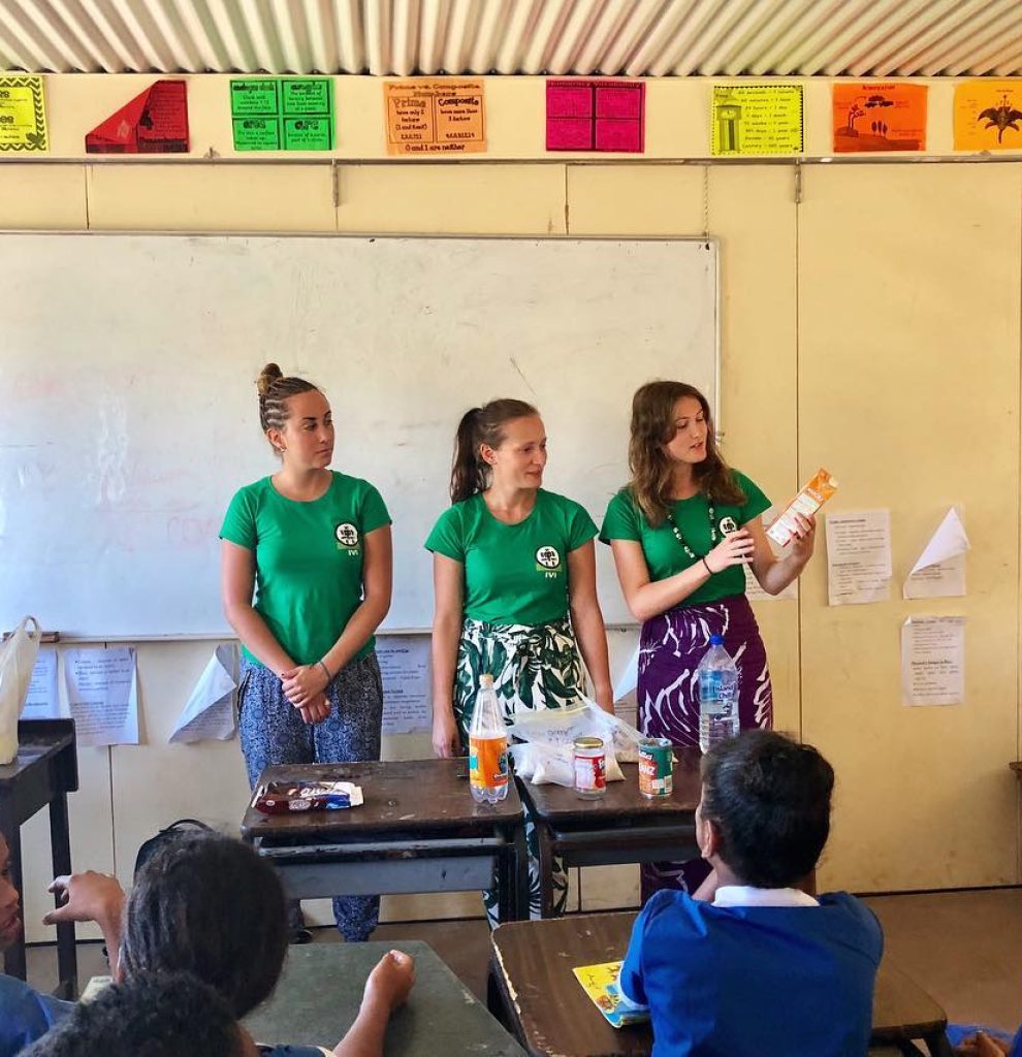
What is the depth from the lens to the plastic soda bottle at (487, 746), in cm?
197.0
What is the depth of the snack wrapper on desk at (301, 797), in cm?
198.3
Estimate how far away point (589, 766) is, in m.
2.006
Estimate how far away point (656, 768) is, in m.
2.000
